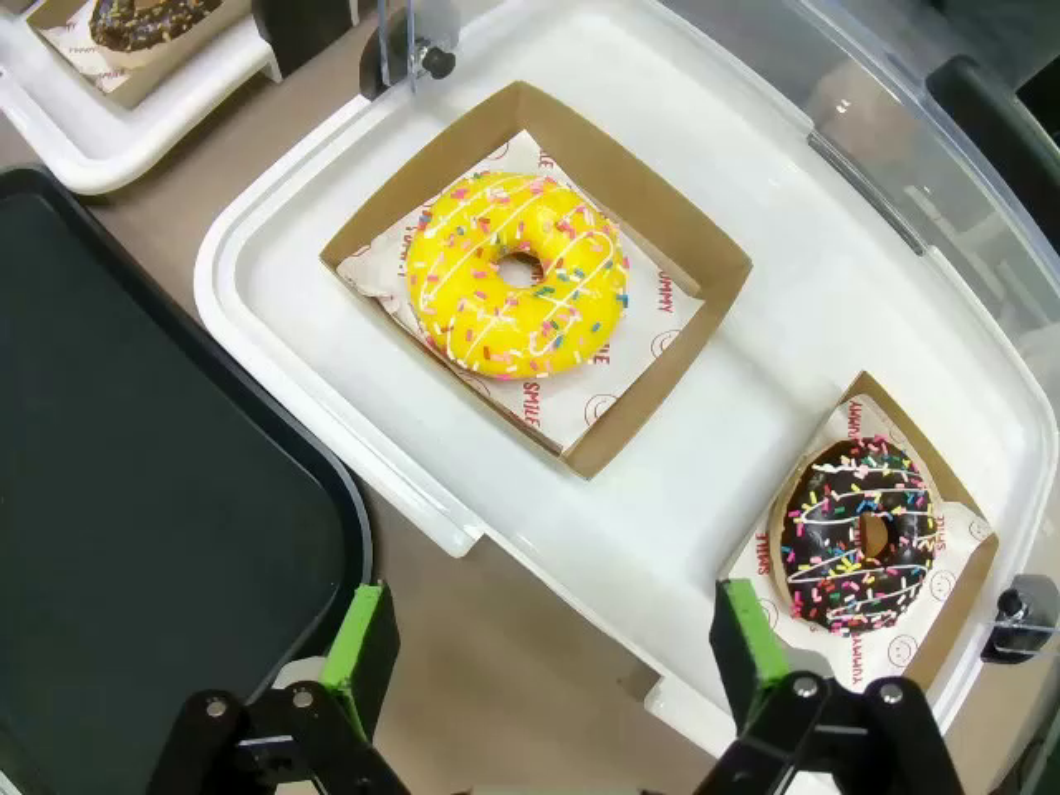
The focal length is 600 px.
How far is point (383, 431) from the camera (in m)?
0.242
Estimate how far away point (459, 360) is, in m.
0.232
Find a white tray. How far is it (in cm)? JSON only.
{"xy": [635, 542], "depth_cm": 25.3}
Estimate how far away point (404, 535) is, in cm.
24.6
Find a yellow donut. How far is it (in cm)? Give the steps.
Pixel: (502, 330)
Edges: (406, 275), (625, 275)
Apparent size = 625 − 406 = 219 px
True size ≈ 8.9 cm
Distance = focal length × true size ÷ apparent size = 600 × 8.9 ÷ 219 = 24.4 cm
